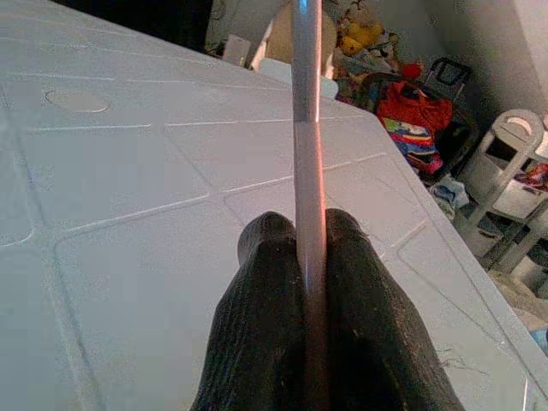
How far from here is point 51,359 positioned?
4.60 inches

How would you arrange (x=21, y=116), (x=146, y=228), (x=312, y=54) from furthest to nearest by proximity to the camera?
(x=21, y=116)
(x=146, y=228)
(x=312, y=54)

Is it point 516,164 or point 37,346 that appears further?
point 516,164

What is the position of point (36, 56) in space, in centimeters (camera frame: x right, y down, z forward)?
(-23.2, -14.1, 33.8)

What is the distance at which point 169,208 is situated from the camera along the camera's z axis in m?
0.21

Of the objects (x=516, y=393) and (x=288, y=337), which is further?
(x=516, y=393)

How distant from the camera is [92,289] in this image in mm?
145

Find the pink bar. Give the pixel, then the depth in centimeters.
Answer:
(308, 171), 8.5 centimeters

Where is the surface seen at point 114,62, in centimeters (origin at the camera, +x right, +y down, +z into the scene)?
(-18.4, -15.8, 39.7)

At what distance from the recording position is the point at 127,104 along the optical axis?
0.31 m

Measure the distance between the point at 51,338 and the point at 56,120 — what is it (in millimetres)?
181

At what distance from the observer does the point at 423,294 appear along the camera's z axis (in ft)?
0.75

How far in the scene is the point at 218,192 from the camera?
23.9cm

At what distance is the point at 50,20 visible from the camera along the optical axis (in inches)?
18.01

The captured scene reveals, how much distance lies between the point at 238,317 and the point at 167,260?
120 mm

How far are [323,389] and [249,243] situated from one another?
3.4 centimetres

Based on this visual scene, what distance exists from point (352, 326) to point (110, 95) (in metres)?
0.33

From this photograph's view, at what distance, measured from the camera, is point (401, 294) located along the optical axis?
6.6 centimetres
